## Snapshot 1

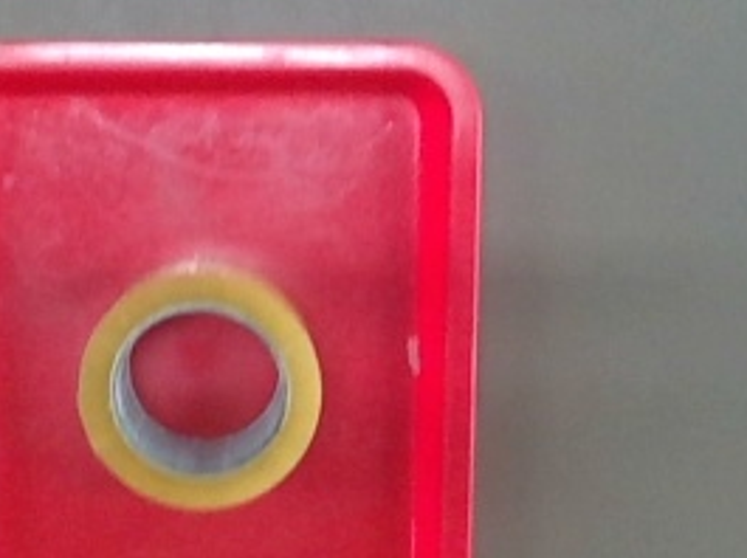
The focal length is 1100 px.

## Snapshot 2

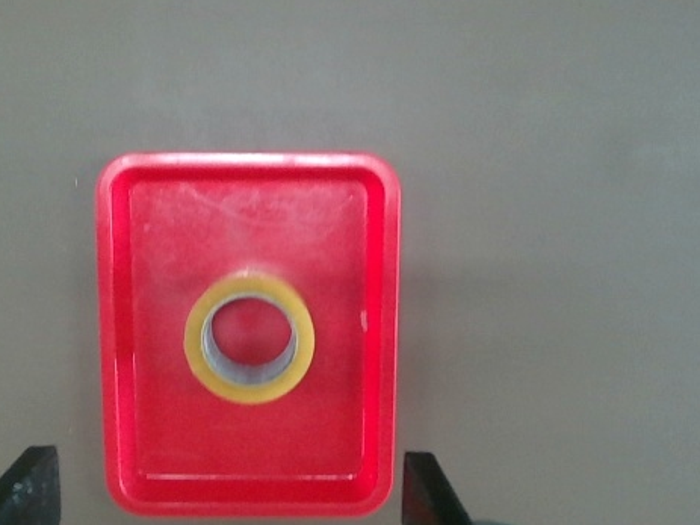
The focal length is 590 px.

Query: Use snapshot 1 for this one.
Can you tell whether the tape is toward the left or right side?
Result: left
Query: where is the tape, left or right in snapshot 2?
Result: left
